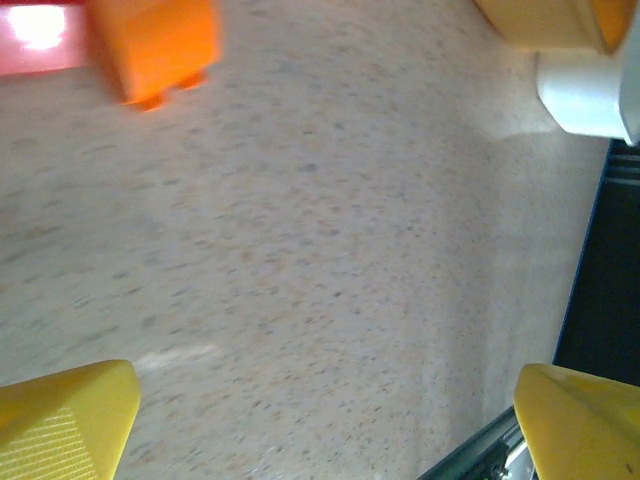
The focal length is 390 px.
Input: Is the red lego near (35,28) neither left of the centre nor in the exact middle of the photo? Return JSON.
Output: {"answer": "no"}
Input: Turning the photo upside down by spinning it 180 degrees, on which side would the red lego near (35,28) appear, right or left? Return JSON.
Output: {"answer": "right"}
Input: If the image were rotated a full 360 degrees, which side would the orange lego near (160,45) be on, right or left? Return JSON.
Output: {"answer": "left"}
